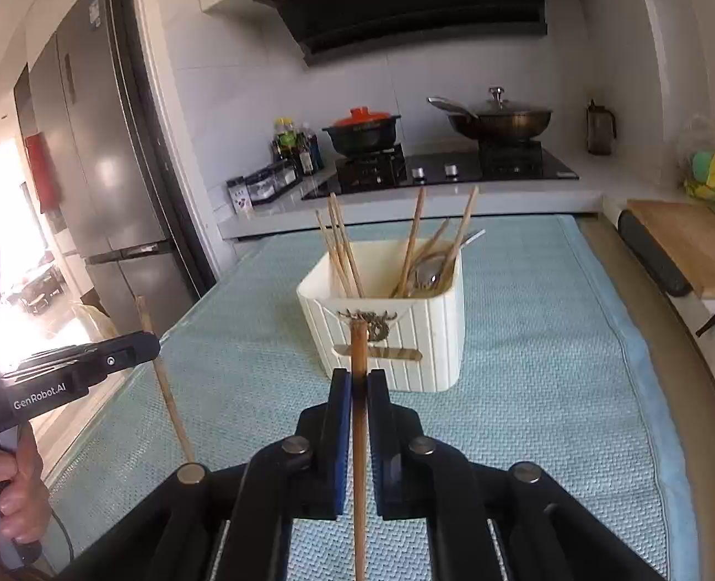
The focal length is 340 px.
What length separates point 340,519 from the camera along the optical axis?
247mm

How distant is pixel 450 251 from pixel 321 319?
0.157 m

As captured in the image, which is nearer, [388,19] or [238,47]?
[388,19]

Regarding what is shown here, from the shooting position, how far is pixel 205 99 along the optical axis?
843mm

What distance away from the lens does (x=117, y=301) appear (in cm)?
132.2

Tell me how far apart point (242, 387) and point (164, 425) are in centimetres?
12.8

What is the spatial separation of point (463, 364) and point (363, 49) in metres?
1.112

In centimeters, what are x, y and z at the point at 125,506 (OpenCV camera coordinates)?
(-26.9, 25.2, 26.3)

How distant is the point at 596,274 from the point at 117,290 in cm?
169.8

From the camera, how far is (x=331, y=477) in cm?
6.8

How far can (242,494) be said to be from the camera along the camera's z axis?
0.058 metres

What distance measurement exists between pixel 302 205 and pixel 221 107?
0.464m

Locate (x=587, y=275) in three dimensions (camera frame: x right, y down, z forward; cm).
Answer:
(37.0, -2.4, 45.3)

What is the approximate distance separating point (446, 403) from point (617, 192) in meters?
0.631

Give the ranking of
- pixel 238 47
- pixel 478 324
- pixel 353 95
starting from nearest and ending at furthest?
pixel 478 324 → pixel 238 47 → pixel 353 95

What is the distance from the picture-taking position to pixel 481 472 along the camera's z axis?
68 mm

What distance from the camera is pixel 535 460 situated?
0.249 metres

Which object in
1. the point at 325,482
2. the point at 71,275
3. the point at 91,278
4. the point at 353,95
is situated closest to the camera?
the point at 325,482

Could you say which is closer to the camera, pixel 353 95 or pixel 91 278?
pixel 353 95

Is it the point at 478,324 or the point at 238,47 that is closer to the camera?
the point at 478,324

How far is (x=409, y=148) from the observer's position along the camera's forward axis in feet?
3.999

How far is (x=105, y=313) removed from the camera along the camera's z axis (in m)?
1.491

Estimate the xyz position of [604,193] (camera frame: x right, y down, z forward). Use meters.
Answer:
(0.541, -0.212, 0.574)
